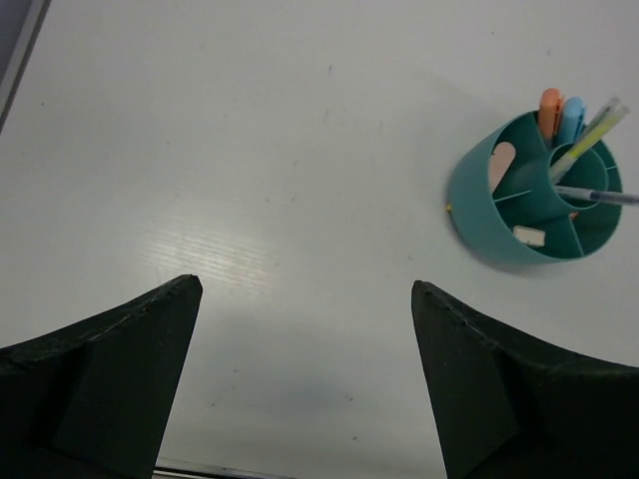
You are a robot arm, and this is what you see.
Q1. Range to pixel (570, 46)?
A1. 20.4in from the camera.

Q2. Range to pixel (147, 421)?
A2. 4.2in from the camera.

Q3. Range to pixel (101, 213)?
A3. 15.0in from the camera.

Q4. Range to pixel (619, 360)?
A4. 18.1in from the camera.

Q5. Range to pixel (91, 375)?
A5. 3.2in from the camera.

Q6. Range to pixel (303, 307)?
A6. 15.8in from the camera.

